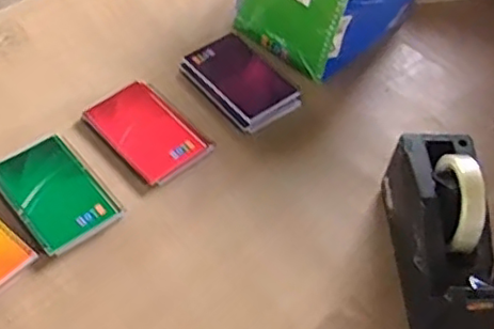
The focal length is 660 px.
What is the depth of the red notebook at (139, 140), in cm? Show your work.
Edge pixels: (110, 95), (184, 168)
Actual span ≈ 11.9 cm
Apparent span = √((184 − 110)² + (168 − 95)²) = 104 px
Depth = focal length × actual span ÷ apparent span = 660 × 11.9 ÷ 104 = 75.5 cm
